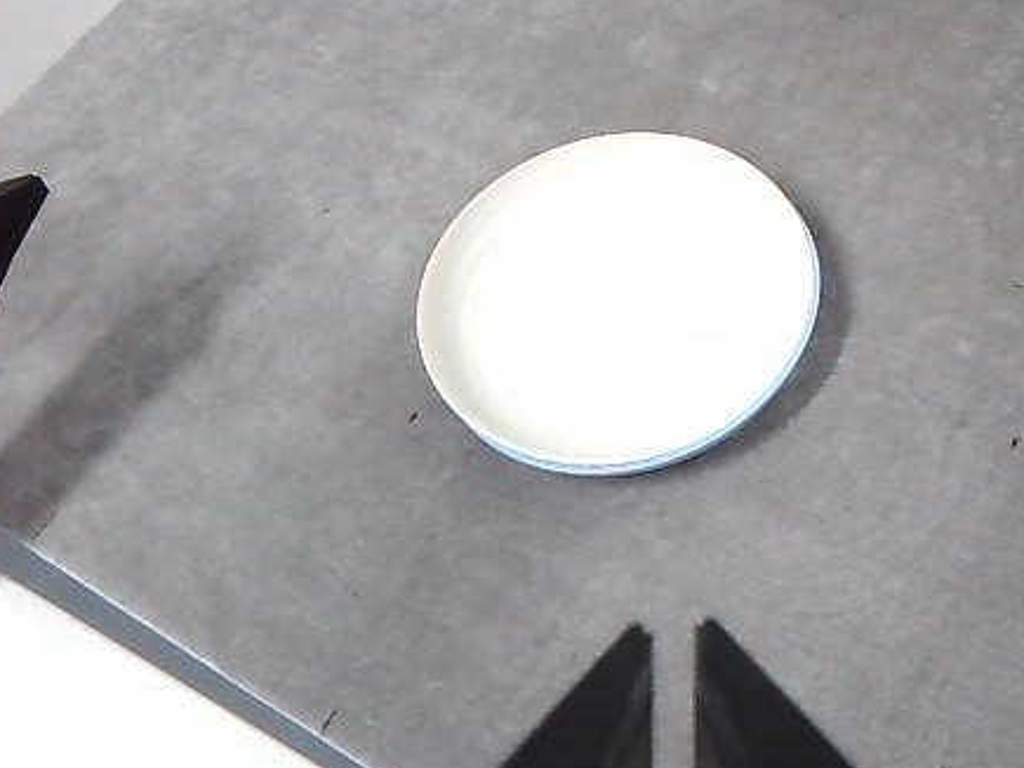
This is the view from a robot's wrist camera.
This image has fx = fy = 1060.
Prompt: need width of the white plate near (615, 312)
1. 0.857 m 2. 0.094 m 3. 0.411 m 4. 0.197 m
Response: 4.

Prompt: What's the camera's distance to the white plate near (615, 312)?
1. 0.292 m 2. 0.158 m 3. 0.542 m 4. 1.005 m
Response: 3.

